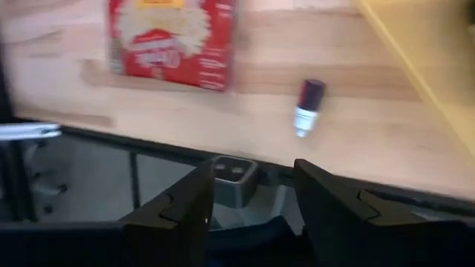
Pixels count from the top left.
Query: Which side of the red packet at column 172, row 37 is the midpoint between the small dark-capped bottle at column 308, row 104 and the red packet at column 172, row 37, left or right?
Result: Right
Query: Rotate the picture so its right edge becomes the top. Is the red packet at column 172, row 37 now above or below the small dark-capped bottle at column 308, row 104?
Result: Below
